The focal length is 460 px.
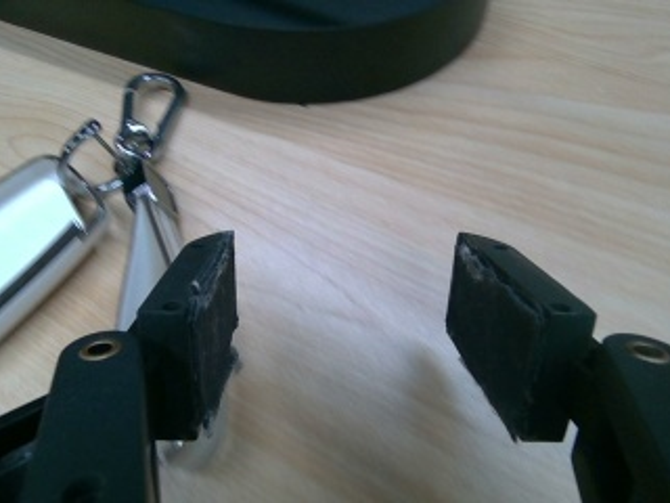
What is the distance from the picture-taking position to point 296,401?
0.113 meters

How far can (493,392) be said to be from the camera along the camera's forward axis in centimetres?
8.4

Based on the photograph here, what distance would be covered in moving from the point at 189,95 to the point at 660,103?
0.174 meters

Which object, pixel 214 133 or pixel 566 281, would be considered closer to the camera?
pixel 566 281

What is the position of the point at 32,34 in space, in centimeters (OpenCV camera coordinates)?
(-14.1, -10.1, 20.2)

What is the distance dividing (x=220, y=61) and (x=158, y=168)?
4.6 centimetres

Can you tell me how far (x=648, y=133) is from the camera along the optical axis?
162mm

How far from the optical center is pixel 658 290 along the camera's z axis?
12.9 centimetres

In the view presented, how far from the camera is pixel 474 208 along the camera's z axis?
14.4 centimetres

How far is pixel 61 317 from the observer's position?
0.125 m

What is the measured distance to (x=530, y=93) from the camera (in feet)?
0.569

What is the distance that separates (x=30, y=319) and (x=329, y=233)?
0.090m

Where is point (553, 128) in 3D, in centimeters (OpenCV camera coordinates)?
(7.6, -4.3, 16.3)

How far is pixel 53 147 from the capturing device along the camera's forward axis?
16.2 cm

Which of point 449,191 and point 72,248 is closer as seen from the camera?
point 72,248

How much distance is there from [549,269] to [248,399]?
91 mm

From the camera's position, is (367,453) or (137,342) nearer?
(137,342)
